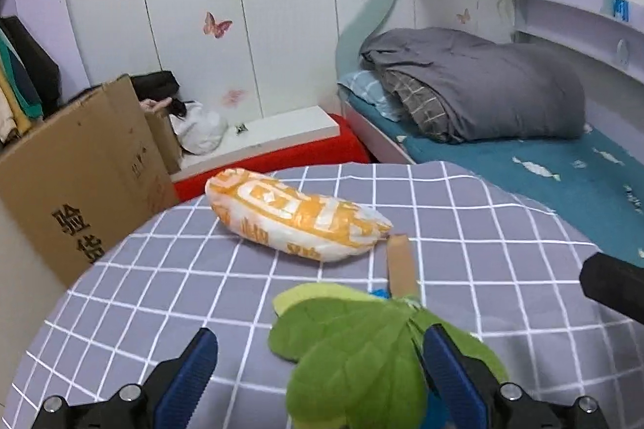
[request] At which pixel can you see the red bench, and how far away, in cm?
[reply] (278, 153), 108.8 cm
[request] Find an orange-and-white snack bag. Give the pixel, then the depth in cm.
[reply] (297, 217), 18.5 cm
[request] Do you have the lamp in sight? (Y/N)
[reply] N
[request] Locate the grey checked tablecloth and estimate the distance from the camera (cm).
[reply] (170, 276), 21.5 cm
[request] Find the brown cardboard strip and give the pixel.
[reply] (401, 266)
